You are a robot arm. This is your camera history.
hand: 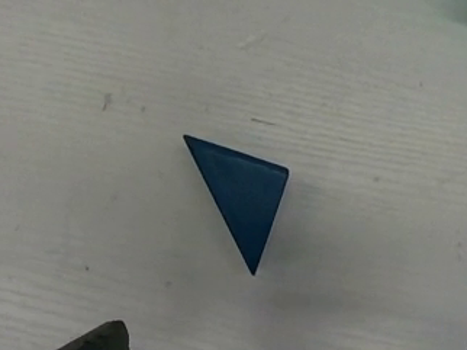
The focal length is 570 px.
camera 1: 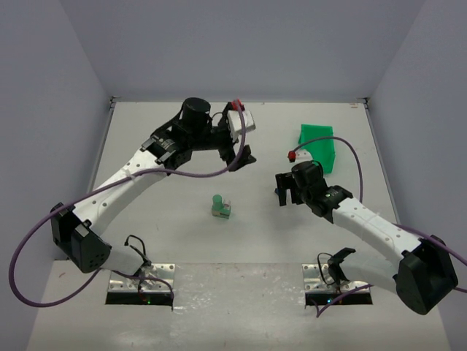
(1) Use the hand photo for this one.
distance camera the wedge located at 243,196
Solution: 20.2 cm.
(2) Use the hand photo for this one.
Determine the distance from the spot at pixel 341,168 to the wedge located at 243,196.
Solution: 4.9 cm.
